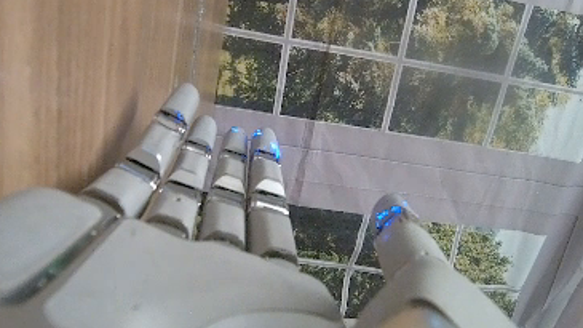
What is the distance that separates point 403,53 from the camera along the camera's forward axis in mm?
614

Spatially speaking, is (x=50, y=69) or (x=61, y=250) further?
(x=50, y=69)

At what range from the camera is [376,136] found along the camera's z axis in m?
0.650

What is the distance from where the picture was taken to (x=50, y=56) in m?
0.100

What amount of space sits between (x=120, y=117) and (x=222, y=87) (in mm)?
444

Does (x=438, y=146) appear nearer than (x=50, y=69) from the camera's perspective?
No

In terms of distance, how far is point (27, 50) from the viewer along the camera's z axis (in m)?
0.089

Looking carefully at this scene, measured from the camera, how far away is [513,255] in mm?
759

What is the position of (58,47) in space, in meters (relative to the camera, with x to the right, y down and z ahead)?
(-0.070, -0.032, 0.103)

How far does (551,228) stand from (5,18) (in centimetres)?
90.4

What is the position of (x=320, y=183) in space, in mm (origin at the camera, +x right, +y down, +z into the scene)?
(52, 32, 663)

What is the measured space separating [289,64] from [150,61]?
0.419m

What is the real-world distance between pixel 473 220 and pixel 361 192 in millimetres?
237

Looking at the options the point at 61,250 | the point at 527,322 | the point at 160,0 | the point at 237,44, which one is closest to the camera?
the point at 61,250

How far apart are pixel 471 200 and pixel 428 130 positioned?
0.166 metres

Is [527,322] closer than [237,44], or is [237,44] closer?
[237,44]

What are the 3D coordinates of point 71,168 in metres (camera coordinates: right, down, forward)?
(-0.079, 0.002, 0.125)

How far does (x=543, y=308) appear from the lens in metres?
0.806

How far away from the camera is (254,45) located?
1.917 feet

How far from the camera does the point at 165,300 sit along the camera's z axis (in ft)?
0.207

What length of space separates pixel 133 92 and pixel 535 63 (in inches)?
27.48

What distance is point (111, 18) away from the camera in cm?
13.6

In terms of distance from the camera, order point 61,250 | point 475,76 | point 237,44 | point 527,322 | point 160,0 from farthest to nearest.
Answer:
1. point 527,322
2. point 475,76
3. point 237,44
4. point 160,0
5. point 61,250
